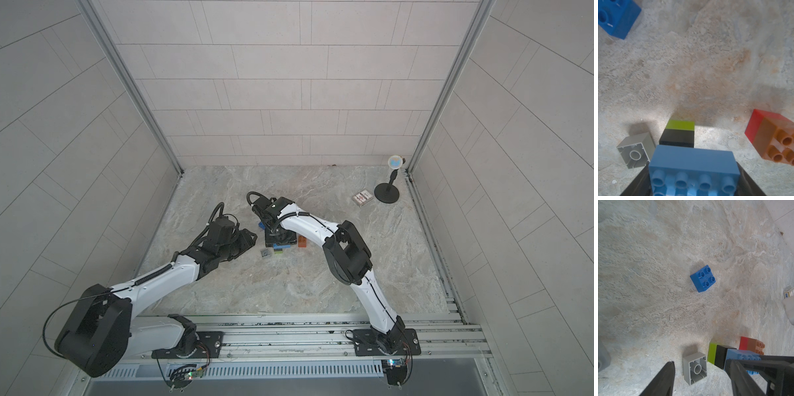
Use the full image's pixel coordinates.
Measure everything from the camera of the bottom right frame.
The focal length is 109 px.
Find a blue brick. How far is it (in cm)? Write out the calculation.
Pixel: (702, 279)
Edge pixels: (694, 285), (712, 273)
Apparent size = sqrt((712 - 694)^2 + (285 - 273)^2) = 22 px
Real size ≈ 3.6 cm
Distance from the camera = focal length * real size / apparent size = 109 * 3.6 / 22 = 17.8 cm
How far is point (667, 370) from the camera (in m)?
0.08
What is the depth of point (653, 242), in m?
0.15
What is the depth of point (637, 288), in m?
0.14
